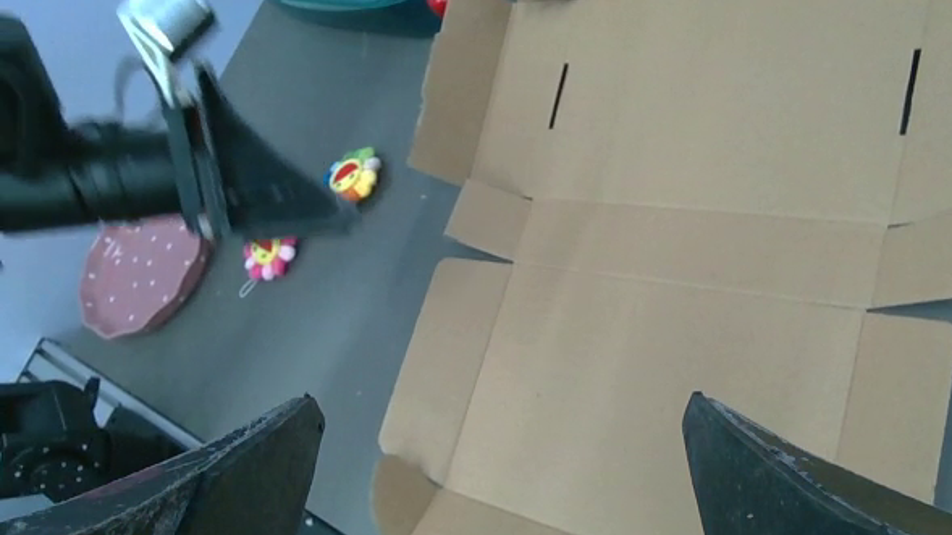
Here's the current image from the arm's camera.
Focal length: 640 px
The ready-made cardboard box at pixel (734, 147) should sit in the middle of the final image. Trimming is not allowed, only adding canvas: which side, right or left? Answer: right
Which border of the frame, left or right, lies nearest the ready-made cardboard box at pixel (734, 147)? Answer: right
